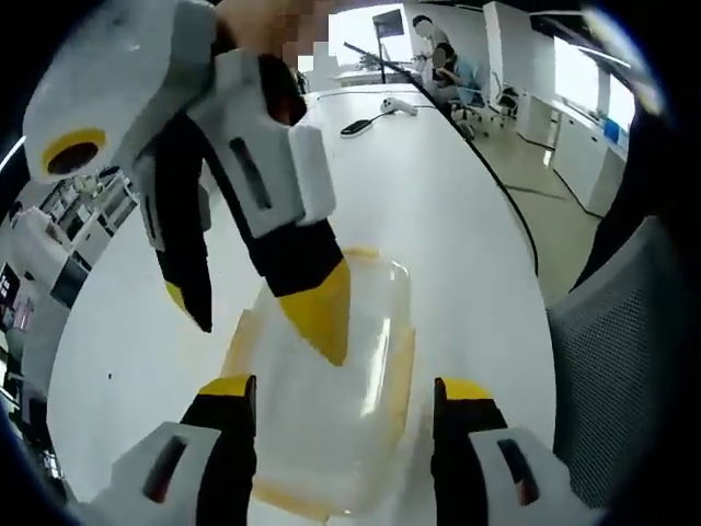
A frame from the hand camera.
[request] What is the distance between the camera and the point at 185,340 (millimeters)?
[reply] 226 millimeters
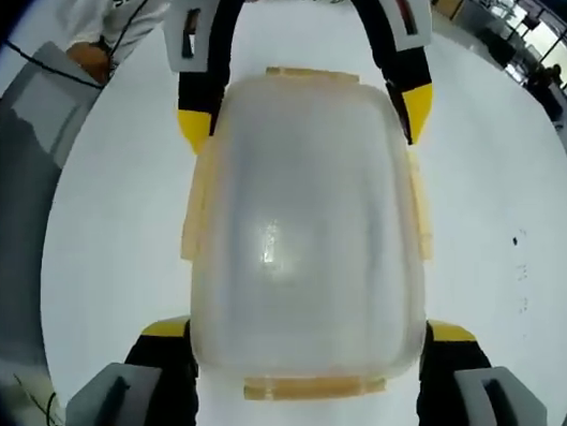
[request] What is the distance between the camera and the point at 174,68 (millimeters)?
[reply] 87 millimeters
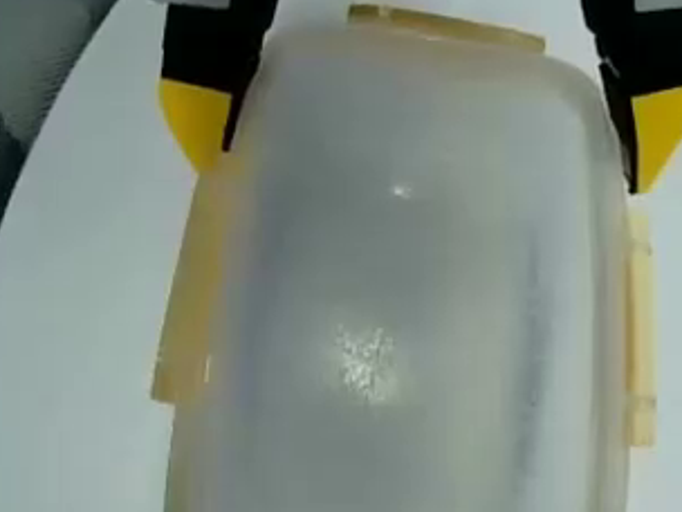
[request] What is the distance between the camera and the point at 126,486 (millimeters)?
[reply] 151 millimeters
